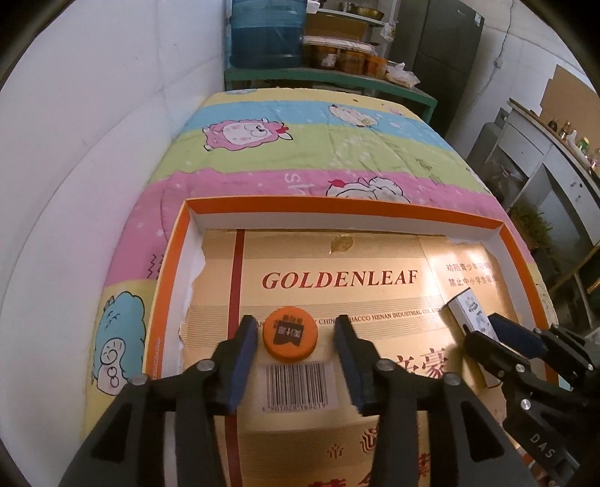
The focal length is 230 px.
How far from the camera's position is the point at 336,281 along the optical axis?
14.9cm

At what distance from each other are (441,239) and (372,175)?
102mm

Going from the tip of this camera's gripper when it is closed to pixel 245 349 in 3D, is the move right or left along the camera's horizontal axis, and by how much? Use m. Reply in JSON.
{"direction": "left", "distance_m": 0.022}

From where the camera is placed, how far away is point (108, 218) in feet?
0.50

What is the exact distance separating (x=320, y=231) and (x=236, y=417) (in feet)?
0.45

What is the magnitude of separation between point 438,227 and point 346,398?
158mm

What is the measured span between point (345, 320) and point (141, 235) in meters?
0.17

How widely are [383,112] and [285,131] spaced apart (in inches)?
10.27

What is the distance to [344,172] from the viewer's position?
0.744ft

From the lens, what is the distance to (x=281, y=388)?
0.346ft

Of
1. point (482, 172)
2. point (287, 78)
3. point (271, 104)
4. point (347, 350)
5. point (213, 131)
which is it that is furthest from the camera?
point (482, 172)

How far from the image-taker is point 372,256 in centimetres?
16.4

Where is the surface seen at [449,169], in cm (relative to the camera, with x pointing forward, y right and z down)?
(27.8, 23.5, -14.2)

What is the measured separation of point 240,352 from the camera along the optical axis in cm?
8.8

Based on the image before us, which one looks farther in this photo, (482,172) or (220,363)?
(482,172)

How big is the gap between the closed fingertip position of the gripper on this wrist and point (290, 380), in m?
0.04

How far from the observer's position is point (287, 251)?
0.523 feet

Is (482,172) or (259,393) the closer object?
(259,393)

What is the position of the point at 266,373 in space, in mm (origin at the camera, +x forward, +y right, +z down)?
(109, -16, 58)

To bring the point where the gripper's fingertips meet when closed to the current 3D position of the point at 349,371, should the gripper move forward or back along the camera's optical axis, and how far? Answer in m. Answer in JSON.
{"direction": "back", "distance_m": 0.045}

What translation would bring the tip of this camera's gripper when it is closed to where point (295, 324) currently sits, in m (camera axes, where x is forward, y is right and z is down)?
(-0.017, 0.000, -0.003)

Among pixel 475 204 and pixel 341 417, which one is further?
pixel 475 204

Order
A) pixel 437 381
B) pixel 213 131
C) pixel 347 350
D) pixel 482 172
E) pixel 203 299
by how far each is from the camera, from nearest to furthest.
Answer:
pixel 437 381, pixel 347 350, pixel 203 299, pixel 213 131, pixel 482 172

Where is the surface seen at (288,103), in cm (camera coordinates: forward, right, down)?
(35.1, -1.5, -29.1)

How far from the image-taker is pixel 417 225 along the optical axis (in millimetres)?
172

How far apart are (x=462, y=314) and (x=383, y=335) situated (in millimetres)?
65

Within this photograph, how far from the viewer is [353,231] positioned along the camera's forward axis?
0.572 feet
